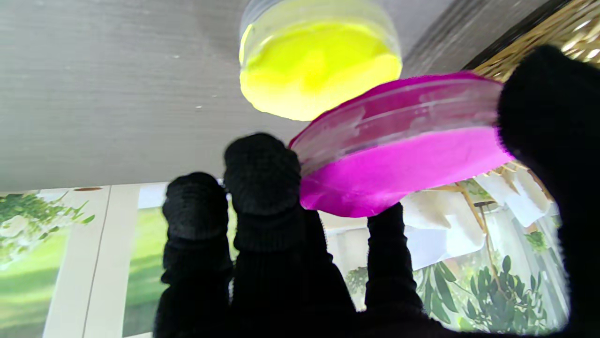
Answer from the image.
The yellow culture dish near x=318, y=65 lies at roughly 126 millimetres from the camera.
For point x=403, y=122 versus point x=479, y=251, the deeper object is point x=479, y=251.
The z-distance from the camera to point x=433, y=103 is 76 millimetres.
Checking point x=231, y=164 against point x=52, y=220, the one with less depth is point x=231, y=164.
Point x=214, y=147 is at a depth of 307 millimetres.
Relative to the camera, point x=411, y=238 sits at a depth of 559 millimetres.
